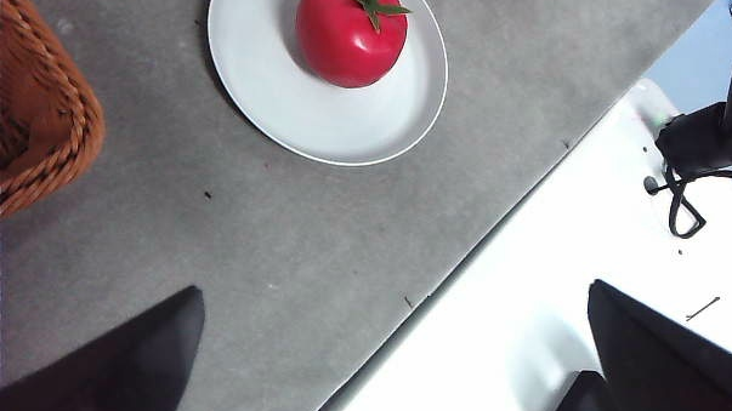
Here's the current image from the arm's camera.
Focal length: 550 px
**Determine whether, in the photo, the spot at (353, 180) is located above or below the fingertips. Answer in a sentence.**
The spot at (353, 180) appears above the fingertips in the photo.

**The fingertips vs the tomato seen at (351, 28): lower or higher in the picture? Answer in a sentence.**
In the picture, the fingertips appear lower than the tomato seen at (351, 28).

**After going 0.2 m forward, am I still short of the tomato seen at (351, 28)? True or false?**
True

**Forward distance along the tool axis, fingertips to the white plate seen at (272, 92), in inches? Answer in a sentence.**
Ignoring sideways offset, the white plate seen at (272, 92) is ahead of the fingertips along the approach axis by 11.1 in.

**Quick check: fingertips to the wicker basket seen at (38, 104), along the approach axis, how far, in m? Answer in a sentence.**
The wicker basket seen at (38, 104) lies ahead of the gripper tips, along the gripper axis, by 0.181 m.

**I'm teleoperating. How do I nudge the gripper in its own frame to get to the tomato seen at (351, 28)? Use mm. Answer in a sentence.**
The fingertips will meet the tomato seen at (351, 28) after a gripper-frame move of 31 mm to the left, 29 mm up and 266 mm forward.

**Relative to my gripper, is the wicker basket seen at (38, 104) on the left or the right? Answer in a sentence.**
To reach the wicker basket seen at (38, 104), the hand has to go left.

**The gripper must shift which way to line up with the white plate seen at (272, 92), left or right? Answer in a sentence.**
To reach the white plate seen at (272, 92), the hand has to go left.

